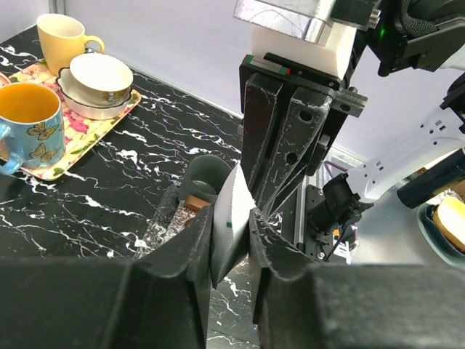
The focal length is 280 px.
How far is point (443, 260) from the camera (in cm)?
72.3
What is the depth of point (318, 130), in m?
0.17
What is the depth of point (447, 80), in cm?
67.5
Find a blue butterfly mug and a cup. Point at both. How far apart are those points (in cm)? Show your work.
Blue butterfly mug: pixel (31, 113), depth ≈ 45.5 cm
Cup: pixel (207, 172), depth ≈ 55.0 cm
Offset in the image plane ≈ 29.4 cm
Depth offset = 55.0 - 45.5 = 9.5 cm
Distance = √(offset in the image plane² + depth offset²) = √(29.4² + 9.5²) = 30.9 cm
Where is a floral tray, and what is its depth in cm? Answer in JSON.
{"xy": [84, 132], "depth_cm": 55.0}
